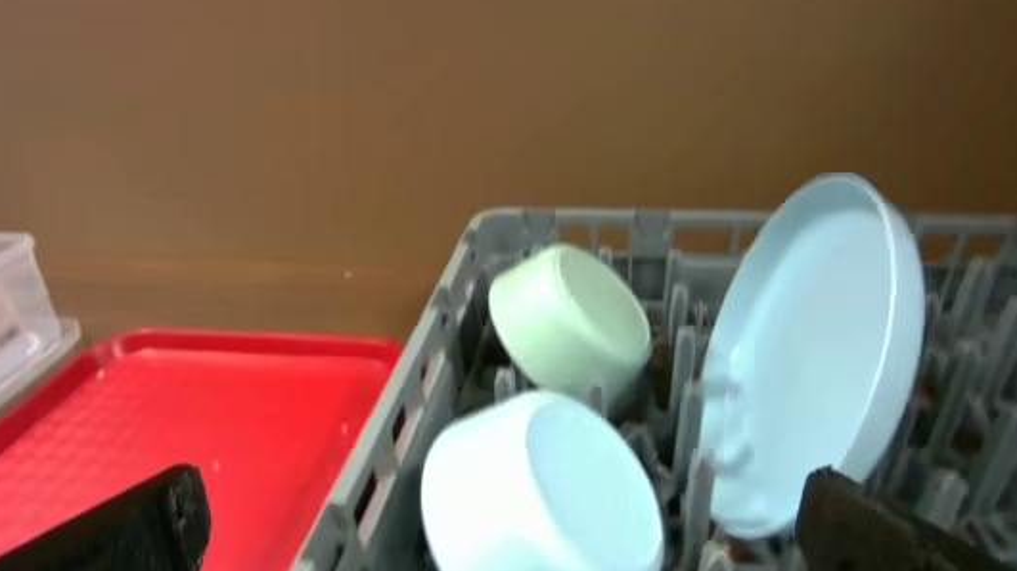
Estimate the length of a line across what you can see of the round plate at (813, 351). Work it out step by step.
True size ≈ 16.7 cm
Edge pixels: (764, 536), (861, 179)
Size in pixels = √((861 - 764)² + (536 - 179)²) = 370 px
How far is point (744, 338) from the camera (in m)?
0.40
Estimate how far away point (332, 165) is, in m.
0.63
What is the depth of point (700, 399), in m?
0.34
